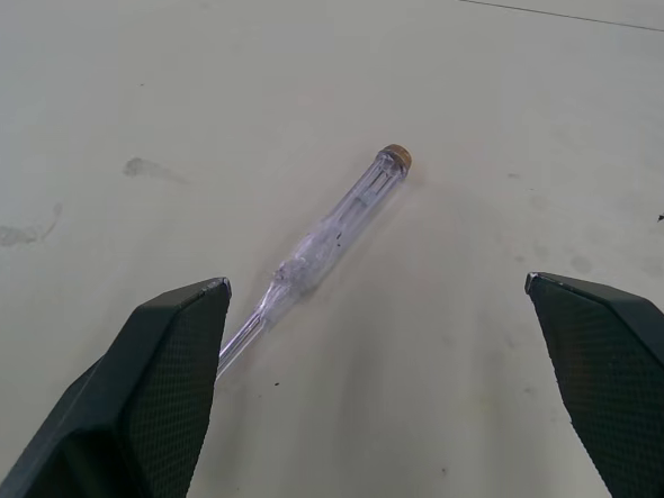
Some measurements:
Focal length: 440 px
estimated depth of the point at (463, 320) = 0.14 meters
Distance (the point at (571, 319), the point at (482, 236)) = 0.08 meters
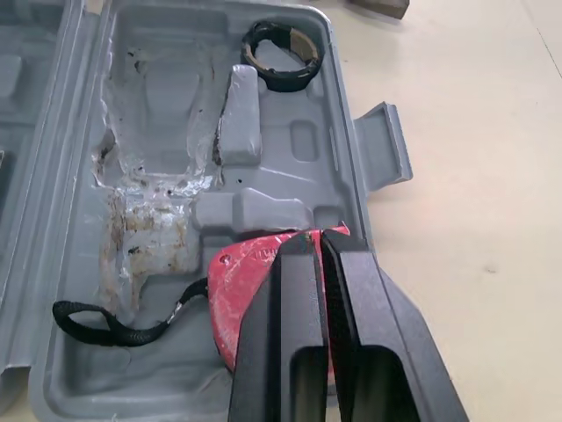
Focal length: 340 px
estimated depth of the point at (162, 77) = 0.18 meters
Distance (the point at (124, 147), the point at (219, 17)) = 0.09 meters
